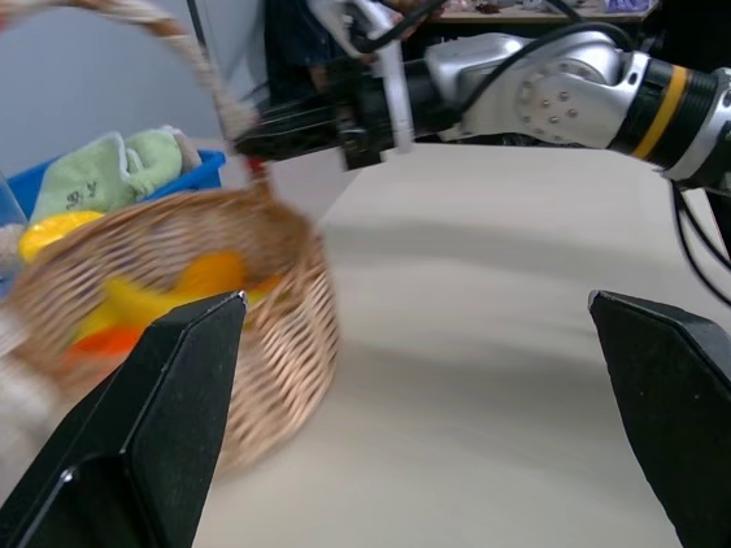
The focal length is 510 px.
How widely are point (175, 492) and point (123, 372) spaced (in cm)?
1.8

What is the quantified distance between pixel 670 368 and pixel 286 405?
246 millimetres

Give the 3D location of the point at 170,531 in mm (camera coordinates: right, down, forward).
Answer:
(-26, 34, 67)

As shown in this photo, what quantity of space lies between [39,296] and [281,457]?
0.590 feet

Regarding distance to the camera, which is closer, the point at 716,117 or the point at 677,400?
the point at 677,400

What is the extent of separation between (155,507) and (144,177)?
1.727ft

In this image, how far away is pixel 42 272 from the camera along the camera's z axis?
1.068ft

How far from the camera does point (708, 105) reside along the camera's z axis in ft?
0.879

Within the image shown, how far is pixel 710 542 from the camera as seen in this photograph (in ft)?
0.220

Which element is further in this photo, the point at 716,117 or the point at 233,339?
the point at 716,117

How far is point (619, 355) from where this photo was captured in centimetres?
9.1

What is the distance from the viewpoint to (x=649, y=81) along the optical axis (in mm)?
272

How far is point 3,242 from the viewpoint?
1.728ft

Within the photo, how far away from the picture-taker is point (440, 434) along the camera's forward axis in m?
0.306

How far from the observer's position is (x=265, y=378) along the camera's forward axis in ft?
0.903

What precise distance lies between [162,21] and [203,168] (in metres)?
0.344

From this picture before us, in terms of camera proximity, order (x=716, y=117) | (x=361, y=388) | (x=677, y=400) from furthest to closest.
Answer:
(x=361, y=388)
(x=716, y=117)
(x=677, y=400)

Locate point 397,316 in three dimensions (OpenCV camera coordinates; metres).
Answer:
(0.025, 0.033, 0.403)

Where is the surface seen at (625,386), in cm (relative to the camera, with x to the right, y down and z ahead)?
(4.6, 2.0, 8.9)

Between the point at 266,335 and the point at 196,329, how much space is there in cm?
19.2

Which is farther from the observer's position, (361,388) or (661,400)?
(361,388)

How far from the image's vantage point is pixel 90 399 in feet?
0.218

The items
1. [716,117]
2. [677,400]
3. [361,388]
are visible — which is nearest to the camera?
[677,400]
